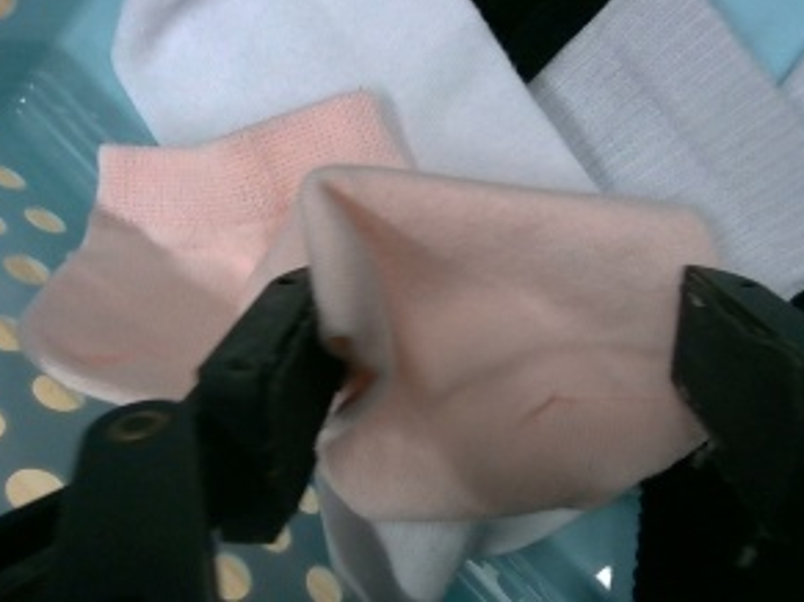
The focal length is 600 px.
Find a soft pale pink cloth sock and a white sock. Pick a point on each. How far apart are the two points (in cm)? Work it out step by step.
Soft pale pink cloth sock: at (139, 305), depth ≈ 10.6 cm
White sock: at (686, 133), depth ≈ 11.9 cm
Offset in the image plane ≈ 10.7 cm
Depth offset = 11.9 - 10.6 = 1.3 cm
Straight-line distance = √(offset in the image plane² + depth offset²) = √(10.7² + 1.3²) = 10.8 cm
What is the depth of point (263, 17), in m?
0.144
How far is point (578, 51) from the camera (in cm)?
12.9
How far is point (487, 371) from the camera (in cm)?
9.3
